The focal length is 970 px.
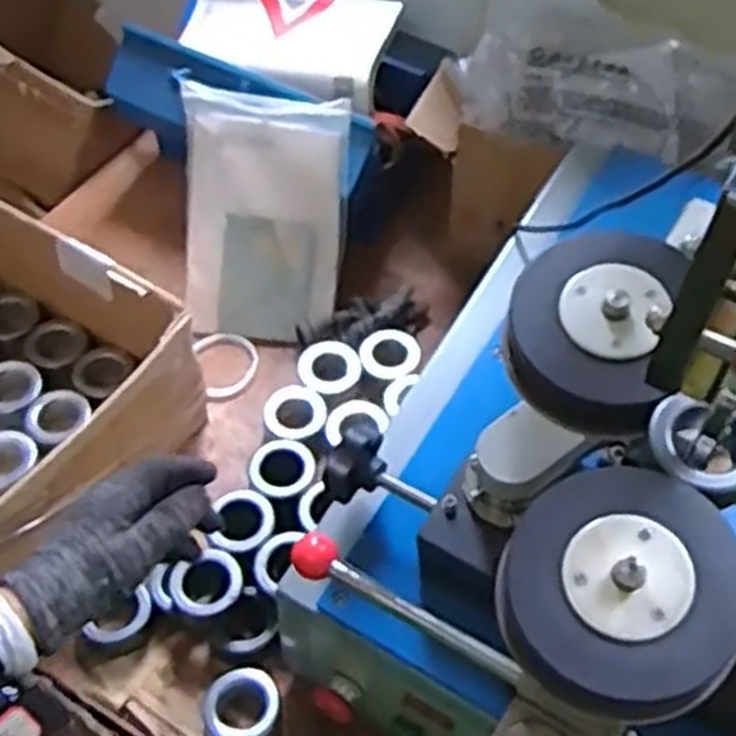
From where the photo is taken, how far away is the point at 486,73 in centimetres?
105.3

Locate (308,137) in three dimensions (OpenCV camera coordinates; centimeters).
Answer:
(-6.5, -25.0, 106.7)

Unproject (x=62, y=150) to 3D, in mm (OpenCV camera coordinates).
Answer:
(-396, -282, 1288)

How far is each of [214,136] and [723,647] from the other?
79.8 cm

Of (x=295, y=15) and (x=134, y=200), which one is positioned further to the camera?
(x=134, y=200)

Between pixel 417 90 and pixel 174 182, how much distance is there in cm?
34.5

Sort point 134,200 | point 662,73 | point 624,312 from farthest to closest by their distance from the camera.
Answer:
point 134,200
point 662,73
point 624,312

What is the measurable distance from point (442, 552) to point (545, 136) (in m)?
0.545

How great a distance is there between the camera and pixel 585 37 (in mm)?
1072

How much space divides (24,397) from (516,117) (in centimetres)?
60.8

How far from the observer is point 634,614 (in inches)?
20.12

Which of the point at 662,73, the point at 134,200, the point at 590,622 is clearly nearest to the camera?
the point at 590,622

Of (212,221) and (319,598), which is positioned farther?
(212,221)

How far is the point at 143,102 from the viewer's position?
1.162 metres

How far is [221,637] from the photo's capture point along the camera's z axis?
921 millimetres

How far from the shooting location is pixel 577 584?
52.5 centimetres

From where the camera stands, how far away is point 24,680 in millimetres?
534

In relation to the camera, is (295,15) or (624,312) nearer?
(624,312)

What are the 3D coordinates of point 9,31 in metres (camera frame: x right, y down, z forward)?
(-0.535, -0.503, 1.487)

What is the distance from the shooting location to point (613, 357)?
600 mm

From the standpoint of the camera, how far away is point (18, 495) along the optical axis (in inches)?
32.63

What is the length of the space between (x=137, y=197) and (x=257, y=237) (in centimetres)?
26.6

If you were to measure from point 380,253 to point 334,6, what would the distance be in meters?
0.291
